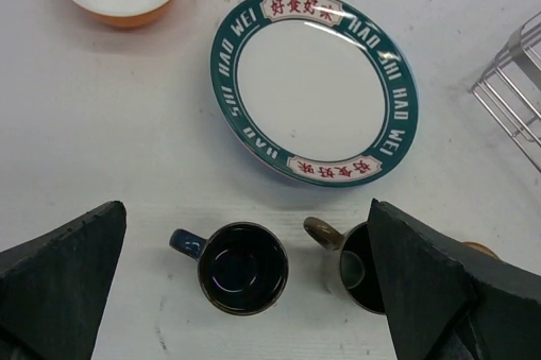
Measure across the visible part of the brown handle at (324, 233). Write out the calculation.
Real span ≈ 3.3 cm
Edges: (305, 219), (340, 246)
Apparent span = √((340 − 305)² + (246 − 219)²) = 44 px
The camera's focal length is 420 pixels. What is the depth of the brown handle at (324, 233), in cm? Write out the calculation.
Depth = focal length × real span / apparent span = 420 × 3.3 / 44 = 31.5 cm
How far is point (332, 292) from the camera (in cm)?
36.8
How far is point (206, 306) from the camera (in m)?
0.350
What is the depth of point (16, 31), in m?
0.392
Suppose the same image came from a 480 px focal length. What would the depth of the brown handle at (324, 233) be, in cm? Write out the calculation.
Depth = focal length × real span / apparent span = 480 × 3.3 / 44 = 36.0 cm
